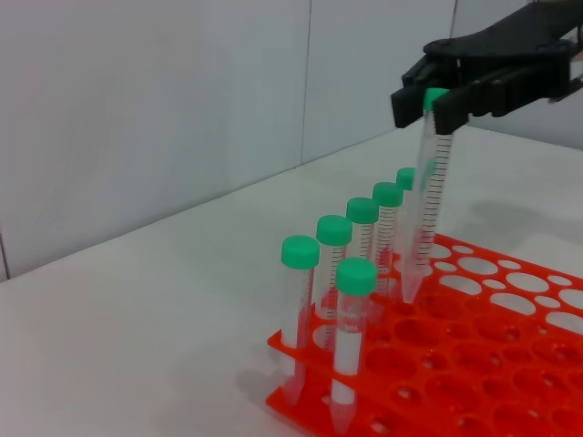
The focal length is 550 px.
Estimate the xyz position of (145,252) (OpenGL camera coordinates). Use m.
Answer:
(-0.131, -0.030, -0.522)

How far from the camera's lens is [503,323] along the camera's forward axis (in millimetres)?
362

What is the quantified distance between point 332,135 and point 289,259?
19.89 inches

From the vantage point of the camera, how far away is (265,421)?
1.136ft

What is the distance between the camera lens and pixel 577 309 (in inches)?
14.89

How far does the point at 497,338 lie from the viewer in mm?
357

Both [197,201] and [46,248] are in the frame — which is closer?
[46,248]

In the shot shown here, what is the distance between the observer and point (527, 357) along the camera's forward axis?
0.332 meters

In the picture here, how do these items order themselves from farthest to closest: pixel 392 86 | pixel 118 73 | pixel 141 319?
1. pixel 392 86
2. pixel 118 73
3. pixel 141 319

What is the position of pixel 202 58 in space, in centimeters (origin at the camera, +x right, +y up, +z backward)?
(-8.4, 16.5, -56.4)

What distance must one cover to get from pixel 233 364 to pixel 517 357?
185 mm

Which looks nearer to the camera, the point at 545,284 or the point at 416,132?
the point at 545,284

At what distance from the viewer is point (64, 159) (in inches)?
19.25

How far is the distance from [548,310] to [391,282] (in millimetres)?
105

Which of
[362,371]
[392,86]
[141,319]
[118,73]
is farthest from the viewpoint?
[392,86]

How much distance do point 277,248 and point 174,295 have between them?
0.121 m

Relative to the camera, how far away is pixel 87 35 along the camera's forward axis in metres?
0.467

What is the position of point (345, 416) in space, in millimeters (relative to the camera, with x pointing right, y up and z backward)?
(35, -112, -320)

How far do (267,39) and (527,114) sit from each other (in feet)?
1.635

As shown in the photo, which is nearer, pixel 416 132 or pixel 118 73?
pixel 118 73

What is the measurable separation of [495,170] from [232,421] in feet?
1.841

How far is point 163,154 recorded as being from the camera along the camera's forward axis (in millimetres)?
568

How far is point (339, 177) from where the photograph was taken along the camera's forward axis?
2.352 feet
